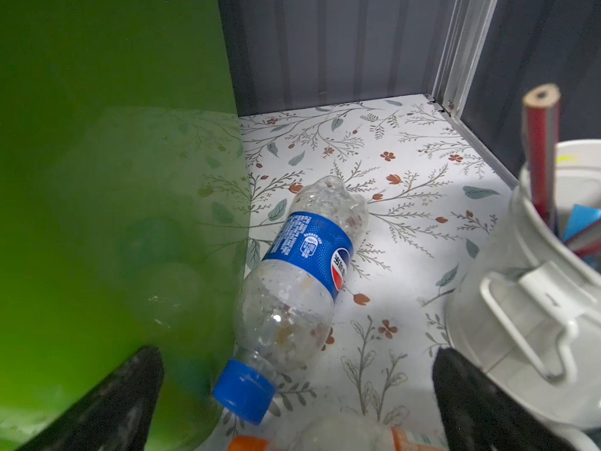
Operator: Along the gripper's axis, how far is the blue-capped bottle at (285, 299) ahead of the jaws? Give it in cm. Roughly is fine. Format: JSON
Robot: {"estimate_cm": 6}
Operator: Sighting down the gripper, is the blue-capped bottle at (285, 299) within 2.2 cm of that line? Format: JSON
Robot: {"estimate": false}
